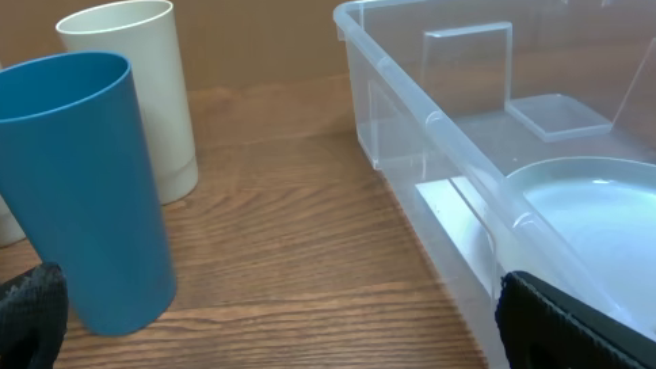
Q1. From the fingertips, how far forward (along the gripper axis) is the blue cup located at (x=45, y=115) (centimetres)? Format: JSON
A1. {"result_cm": 11.1}

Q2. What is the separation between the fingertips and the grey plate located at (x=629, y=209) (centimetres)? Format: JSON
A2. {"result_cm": 32.6}

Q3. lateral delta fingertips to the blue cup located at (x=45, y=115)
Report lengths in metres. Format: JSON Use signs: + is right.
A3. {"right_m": -0.109}

